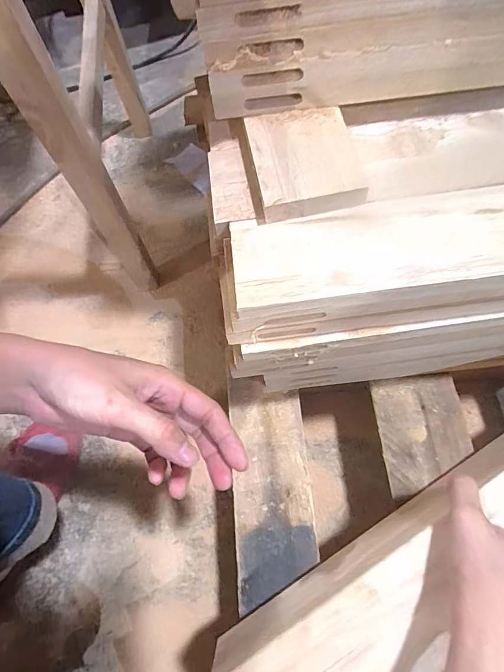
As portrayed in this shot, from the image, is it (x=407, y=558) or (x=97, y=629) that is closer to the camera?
(x=407, y=558)

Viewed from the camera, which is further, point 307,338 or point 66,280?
point 66,280

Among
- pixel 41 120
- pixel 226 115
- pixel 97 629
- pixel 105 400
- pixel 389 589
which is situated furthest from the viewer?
pixel 97 629

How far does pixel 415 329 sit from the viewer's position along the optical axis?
0.325 meters

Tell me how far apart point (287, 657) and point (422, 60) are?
1.457 feet

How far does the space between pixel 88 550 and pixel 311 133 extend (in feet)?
1.737

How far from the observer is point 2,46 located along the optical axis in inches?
11.97

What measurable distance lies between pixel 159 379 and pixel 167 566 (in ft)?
1.074

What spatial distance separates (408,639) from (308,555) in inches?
4.46

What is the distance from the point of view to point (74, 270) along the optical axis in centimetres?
67.5

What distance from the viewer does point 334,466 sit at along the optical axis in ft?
1.678

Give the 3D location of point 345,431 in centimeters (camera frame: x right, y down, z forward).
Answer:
(12.5, 12.8, 52.7)

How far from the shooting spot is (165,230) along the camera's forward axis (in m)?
0.702

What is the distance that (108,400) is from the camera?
0.235m

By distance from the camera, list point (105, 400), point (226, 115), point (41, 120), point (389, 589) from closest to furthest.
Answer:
point (105, 400)
point (389, 589)
point (226, 115)
point (41, 120)

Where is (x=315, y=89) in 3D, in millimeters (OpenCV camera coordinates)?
(50, -193, 309)

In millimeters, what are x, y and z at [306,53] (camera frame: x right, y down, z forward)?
(39, -206, 288)

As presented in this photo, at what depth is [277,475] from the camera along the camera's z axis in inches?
16.06

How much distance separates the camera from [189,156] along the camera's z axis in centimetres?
76.4

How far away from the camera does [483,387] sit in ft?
1.762

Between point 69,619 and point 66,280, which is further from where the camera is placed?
point 66,280

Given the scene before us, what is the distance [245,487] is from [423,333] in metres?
0.231

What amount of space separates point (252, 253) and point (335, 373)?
0.167 metres
